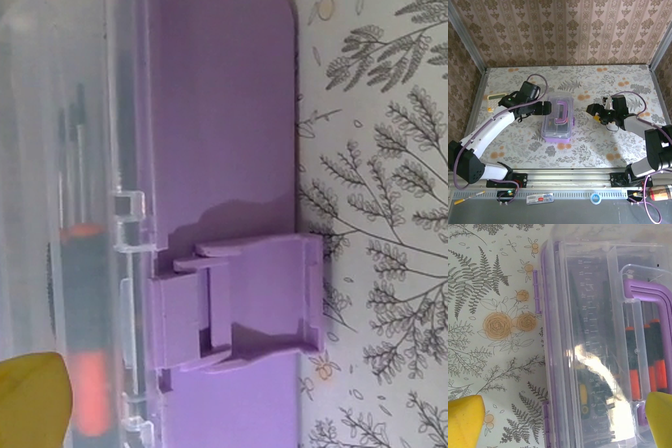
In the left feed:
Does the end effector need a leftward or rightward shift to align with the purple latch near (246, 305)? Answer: left
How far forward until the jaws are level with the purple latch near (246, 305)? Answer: 3.0 inches
